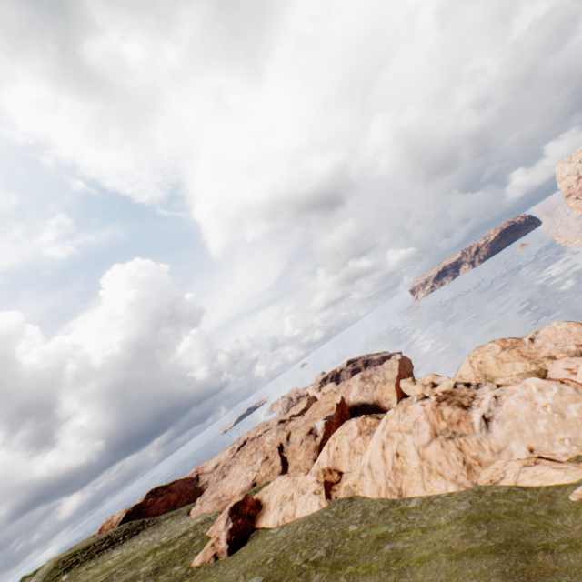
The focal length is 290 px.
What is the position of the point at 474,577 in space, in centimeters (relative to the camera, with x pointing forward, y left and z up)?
(1077, -678, -1061)

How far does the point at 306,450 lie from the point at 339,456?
16.5 meters

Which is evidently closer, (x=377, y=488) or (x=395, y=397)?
(x=377, y=488)

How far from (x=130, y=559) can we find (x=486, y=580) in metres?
47.5

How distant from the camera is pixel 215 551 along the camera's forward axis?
29359mm

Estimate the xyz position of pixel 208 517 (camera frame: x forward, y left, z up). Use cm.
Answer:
(4409, 1247, -3438)

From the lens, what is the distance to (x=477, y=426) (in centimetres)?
2150

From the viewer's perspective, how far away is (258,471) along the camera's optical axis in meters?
55.3

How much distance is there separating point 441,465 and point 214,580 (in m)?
19.7

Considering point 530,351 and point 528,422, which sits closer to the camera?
point 528,422

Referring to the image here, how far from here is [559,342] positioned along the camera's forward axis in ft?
131

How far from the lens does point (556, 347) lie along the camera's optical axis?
38.8 metres

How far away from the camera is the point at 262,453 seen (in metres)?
61.7

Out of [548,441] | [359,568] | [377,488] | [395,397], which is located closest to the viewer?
[359,568]

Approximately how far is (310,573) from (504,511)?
11350mm

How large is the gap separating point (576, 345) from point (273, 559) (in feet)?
144

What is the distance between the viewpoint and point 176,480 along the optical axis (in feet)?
248

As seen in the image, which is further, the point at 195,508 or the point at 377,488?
the point at 195,508

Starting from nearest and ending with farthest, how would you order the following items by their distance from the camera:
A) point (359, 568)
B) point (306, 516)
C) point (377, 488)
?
1. point (359, 568)
2. point (377, 488)
3. point (306, 516)

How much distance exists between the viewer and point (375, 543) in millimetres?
17672

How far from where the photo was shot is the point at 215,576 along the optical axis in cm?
2361

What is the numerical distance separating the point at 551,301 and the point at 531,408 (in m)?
71.2

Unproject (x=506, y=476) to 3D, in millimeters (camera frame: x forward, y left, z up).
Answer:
(18047, -13338, -11477)
